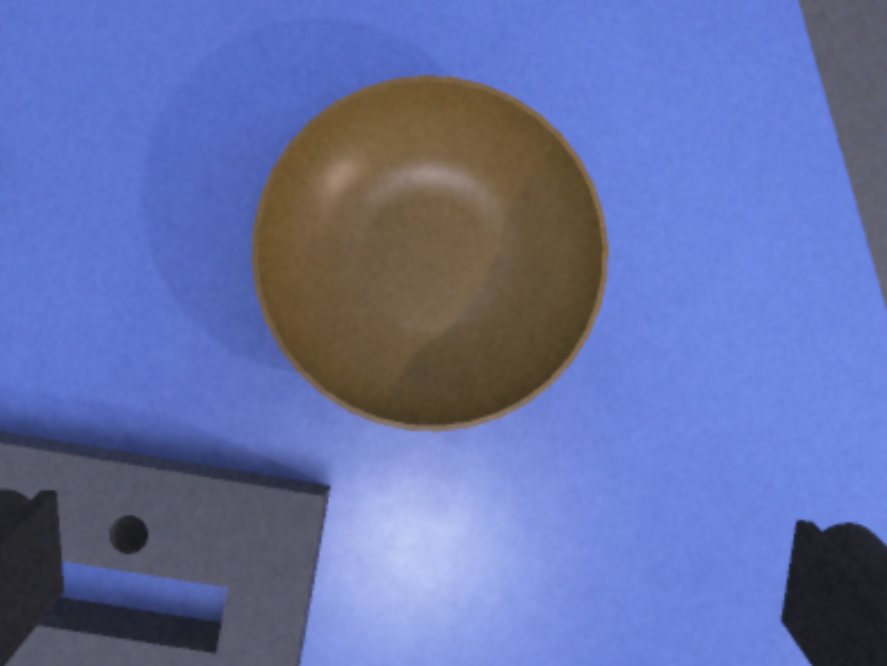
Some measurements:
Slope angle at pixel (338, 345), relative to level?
36 degrees
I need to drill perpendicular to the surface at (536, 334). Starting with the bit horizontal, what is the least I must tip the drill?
51 degrees
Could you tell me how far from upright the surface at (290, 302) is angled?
42 degrees
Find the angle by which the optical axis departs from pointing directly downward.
6 degrees
